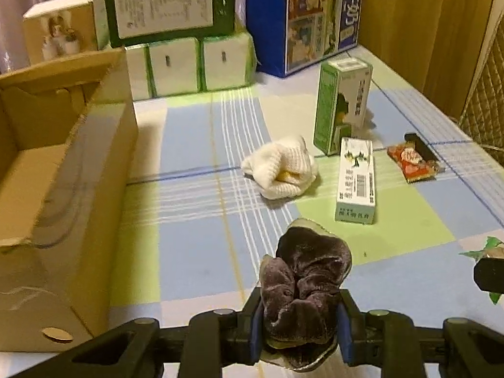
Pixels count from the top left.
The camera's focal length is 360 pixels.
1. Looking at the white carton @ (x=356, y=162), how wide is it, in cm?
3.8 centimetres or so.
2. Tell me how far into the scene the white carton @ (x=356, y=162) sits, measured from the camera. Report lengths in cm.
Estimated at 41.0 centimetres.
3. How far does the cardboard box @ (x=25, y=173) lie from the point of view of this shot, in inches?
Roughly 15.4 inches from the viewpoint.
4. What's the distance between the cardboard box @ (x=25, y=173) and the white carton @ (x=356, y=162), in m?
My estimate is 0.444 metres.
